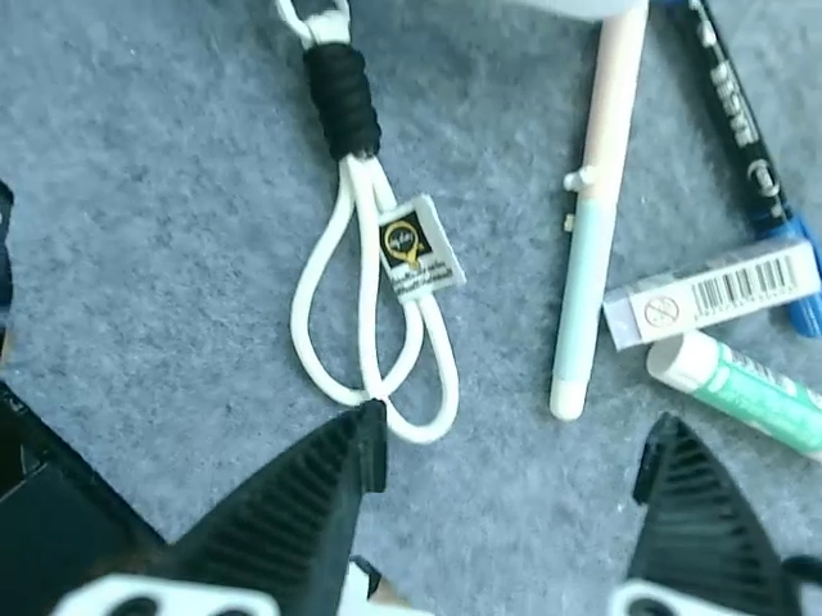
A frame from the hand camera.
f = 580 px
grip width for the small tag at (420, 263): 2.2 centimetres
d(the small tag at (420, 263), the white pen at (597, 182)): 5.9 centimetres
